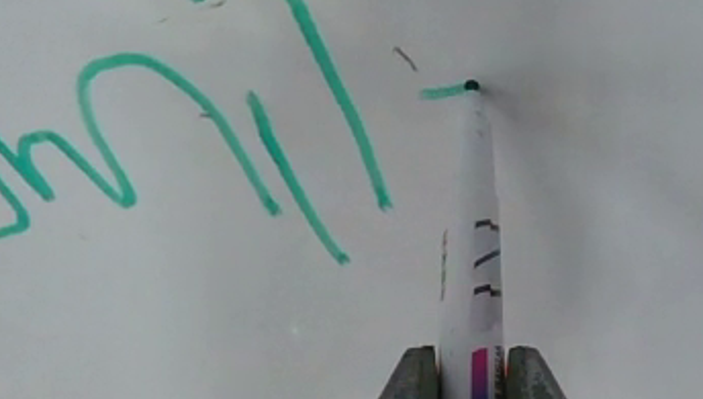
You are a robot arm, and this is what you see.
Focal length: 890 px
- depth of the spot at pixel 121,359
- about 271 millimeters
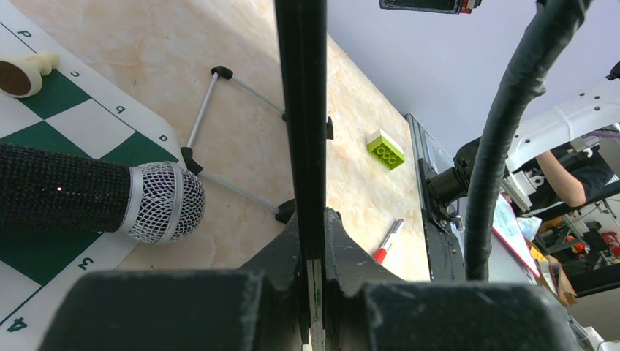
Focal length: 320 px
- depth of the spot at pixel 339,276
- about 79 millimeters
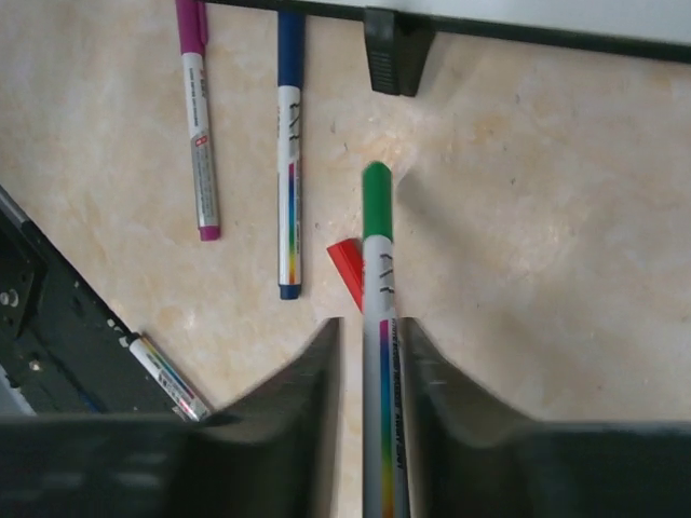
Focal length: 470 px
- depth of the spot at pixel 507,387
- about 176 millimeters
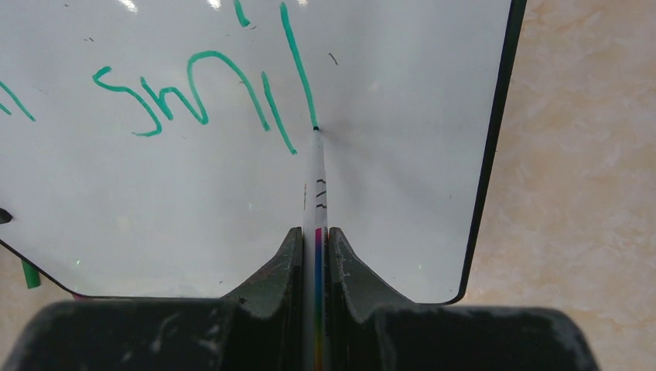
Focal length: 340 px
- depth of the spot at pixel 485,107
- about 159 millimeters
